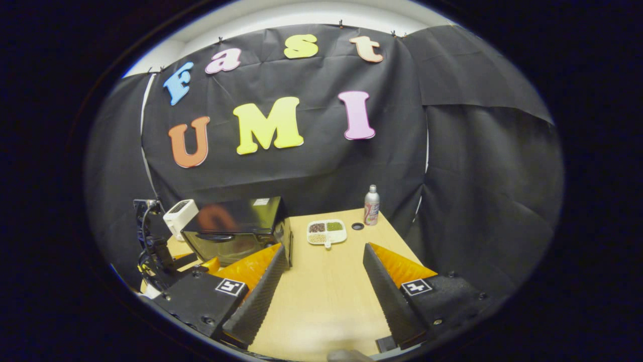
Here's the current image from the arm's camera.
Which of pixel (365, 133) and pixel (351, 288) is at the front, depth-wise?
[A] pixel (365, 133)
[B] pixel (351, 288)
B
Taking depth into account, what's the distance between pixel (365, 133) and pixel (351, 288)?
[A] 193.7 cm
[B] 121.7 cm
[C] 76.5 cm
C
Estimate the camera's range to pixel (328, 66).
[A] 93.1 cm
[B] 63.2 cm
B
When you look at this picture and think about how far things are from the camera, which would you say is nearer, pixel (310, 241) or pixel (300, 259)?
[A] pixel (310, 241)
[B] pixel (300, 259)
B
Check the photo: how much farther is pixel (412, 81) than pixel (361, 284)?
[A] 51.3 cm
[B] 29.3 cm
B
